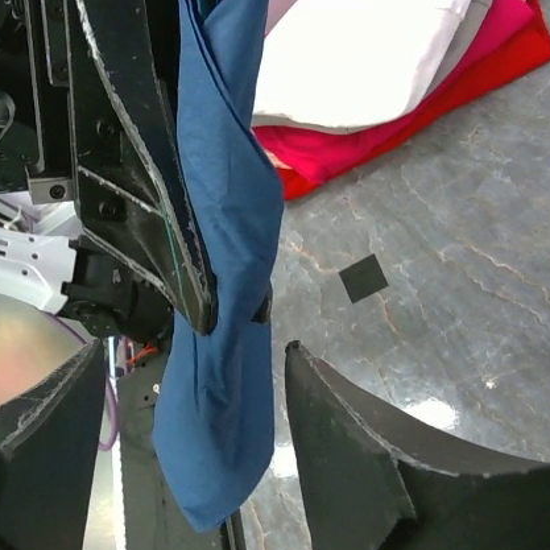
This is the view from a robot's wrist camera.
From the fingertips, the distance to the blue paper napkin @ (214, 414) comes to 2 cm.
